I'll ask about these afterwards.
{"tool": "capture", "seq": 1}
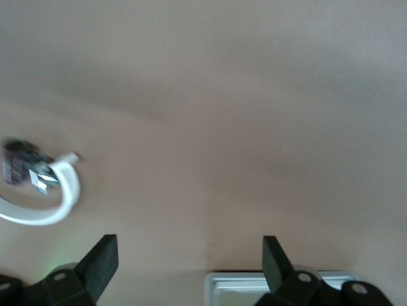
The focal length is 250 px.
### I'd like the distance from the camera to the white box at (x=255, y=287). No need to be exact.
0.46 metres

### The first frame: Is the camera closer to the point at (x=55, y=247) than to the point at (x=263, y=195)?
no

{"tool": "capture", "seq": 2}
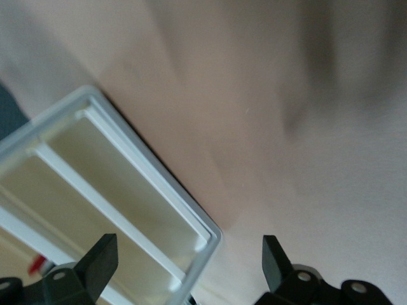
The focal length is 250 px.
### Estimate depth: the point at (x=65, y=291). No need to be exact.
0.10 metres

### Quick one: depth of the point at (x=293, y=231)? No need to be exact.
0.26 metres

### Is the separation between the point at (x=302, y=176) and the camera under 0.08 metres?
no

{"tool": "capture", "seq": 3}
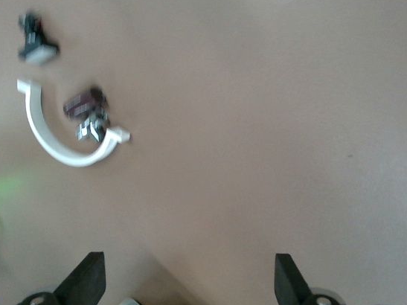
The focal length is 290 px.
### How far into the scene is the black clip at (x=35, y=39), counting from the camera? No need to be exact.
0.42 metres

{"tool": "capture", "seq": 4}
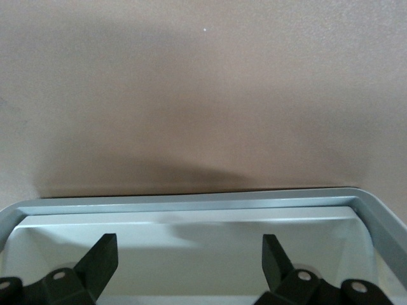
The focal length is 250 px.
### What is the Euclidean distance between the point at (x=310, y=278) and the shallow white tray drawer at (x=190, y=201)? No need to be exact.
0.10 metres

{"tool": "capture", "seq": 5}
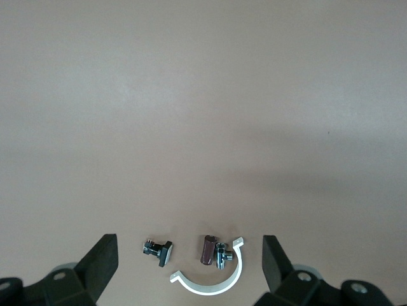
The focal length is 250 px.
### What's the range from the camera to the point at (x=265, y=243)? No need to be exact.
0.14 metres

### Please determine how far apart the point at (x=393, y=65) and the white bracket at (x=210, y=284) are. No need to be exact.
0.64 metres

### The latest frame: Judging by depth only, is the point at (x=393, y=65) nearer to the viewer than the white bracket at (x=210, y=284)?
yes

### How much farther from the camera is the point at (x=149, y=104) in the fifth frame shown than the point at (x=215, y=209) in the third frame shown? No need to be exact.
0.10 metres

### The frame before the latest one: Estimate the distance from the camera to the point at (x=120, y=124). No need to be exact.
0.17 metres

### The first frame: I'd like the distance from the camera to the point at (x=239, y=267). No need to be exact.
0.47 metres

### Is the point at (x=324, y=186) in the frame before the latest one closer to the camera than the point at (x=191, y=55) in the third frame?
yes

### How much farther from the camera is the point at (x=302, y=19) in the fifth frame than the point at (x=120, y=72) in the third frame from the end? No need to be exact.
0.08 metres

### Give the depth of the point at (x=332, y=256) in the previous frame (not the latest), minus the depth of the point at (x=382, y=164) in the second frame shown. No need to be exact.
0.04 metres

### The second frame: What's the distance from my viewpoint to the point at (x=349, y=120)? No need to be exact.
0.14 metres

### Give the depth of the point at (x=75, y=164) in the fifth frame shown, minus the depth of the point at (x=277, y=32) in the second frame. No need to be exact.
0.43 metres

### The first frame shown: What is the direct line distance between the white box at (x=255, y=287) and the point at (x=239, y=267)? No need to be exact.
0.04 metres

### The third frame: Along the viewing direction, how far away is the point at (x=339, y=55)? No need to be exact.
0.32 metres

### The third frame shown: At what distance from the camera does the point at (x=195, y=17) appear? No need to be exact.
0.36 metres

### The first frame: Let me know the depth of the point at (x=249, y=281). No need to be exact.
0.46 metres

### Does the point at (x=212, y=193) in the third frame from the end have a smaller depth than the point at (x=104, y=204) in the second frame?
no

